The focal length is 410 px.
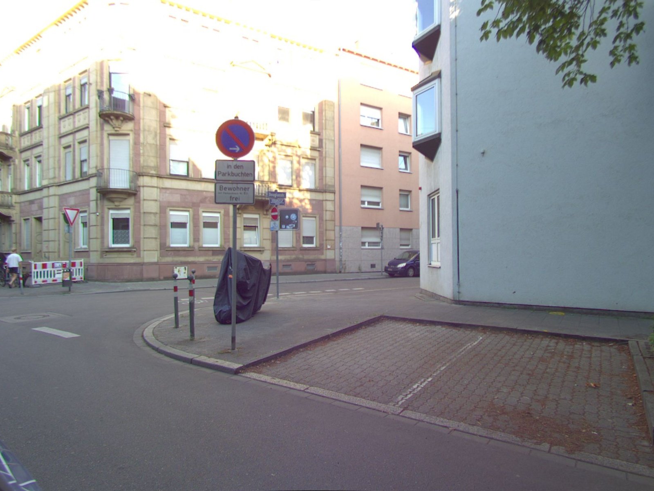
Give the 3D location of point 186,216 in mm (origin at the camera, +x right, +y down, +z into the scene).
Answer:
(-7338, -1487, 21116)

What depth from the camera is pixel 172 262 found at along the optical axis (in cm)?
2048

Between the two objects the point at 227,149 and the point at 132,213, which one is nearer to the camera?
the point at 227,149

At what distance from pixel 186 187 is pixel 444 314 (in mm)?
16319

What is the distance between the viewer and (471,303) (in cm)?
985

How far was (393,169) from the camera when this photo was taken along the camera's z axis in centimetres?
2904

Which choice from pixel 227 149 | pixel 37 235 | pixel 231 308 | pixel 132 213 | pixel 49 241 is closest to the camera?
pixel 227 149

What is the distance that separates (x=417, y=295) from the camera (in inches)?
514

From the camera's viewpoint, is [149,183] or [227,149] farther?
[149,183]

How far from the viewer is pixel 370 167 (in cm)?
2809

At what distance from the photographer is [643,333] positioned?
268 inches

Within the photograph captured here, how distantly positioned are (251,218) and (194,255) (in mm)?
3803

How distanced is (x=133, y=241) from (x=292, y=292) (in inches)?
354

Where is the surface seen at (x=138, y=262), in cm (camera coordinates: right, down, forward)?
(-915, 81, 1959)

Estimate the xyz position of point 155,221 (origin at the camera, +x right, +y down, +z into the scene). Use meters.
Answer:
(-8.47, -1.12, 19.98)

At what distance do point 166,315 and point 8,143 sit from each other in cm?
2333

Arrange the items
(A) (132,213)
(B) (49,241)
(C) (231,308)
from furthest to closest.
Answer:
1. (B) (49,241)
2. (A) (132,213)
3. (C) (231,308)

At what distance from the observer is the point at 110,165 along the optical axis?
1964cm

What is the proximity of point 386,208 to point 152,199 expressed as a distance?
1540 cm

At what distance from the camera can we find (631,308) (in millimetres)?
8143

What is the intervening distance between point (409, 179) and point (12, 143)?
1035 inches

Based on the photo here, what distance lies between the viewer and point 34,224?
24.1 m

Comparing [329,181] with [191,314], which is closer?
[191,314]
